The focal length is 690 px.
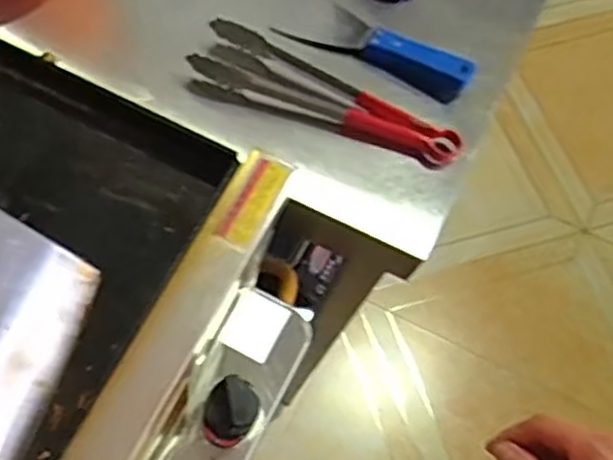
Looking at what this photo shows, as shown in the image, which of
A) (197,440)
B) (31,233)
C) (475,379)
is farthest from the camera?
(475,379)

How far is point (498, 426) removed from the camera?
1.44 meters

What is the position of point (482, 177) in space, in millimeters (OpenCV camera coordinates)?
(374, -105, 1661)

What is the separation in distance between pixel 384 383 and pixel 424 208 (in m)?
0.76

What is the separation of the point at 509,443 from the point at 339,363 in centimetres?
97.9

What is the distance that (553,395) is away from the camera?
1512 millimetres

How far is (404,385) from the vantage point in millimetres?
1445

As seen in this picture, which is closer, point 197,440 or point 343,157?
point 197,440

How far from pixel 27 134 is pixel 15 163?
0.092 feet

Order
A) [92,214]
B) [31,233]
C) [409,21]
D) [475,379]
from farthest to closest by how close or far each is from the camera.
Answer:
[475,379] > [409,21] > [92,214] > [31,233]

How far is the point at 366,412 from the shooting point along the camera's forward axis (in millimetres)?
1399

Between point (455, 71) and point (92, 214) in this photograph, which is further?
point (455, 71)

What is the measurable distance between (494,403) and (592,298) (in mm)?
322

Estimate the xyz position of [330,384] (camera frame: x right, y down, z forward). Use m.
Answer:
(0.044, 0.315, 1.400)

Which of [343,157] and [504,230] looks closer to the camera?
[343,157]

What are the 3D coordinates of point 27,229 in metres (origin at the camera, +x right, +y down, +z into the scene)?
(-0.209, -0.002, 0.493)

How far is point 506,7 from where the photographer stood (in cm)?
84.2

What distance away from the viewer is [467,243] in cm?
160.3

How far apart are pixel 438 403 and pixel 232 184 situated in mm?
1039

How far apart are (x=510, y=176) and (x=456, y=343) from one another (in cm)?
41.5

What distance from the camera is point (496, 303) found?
157.5 cm

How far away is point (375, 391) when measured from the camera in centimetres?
141.8

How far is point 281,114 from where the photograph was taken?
2.545ft
